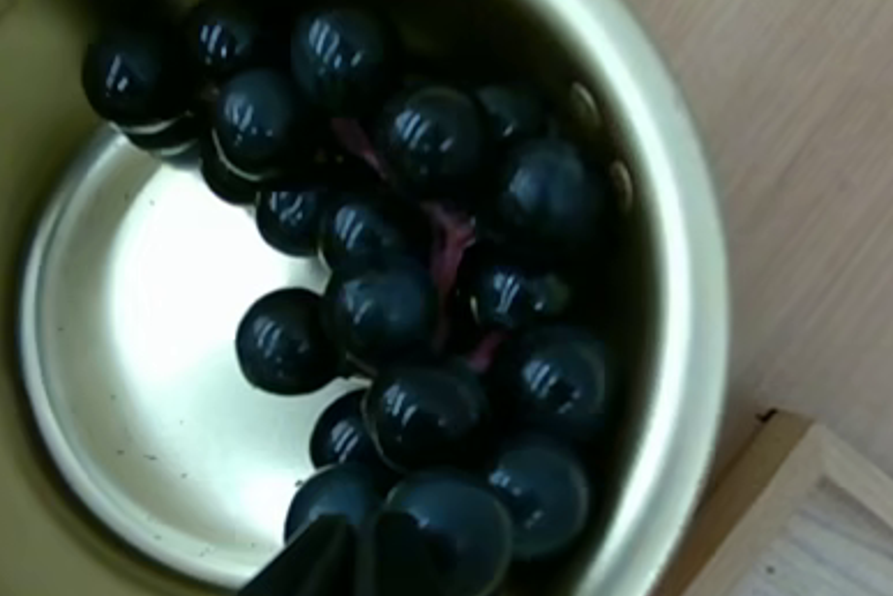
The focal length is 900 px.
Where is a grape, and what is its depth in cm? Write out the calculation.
Position in the image: (464, 523)
Endpoints: (420, 471), (497, 584)
Size in pixels = √((497 - 420)² + (584 - 471)²) = 137 px
True size ≈ 2.0 cm
Depth = focal length × true size / size in pixels = 900 × 2.0 / 137 = 13.1 cm
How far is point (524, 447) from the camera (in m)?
0.143
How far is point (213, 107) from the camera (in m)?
0.176
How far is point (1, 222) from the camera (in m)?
0.197
